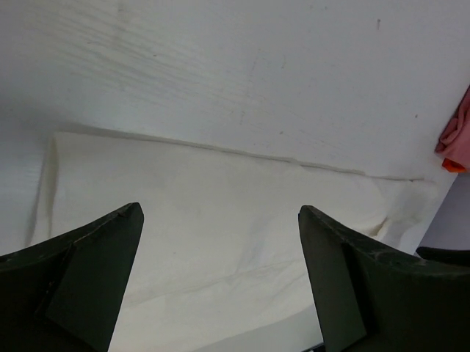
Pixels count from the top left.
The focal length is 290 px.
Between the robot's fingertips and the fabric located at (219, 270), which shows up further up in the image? The robot's fingertips.
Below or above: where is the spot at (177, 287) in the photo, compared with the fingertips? Below.
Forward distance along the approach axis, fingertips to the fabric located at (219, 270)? 3.8 centimeters.
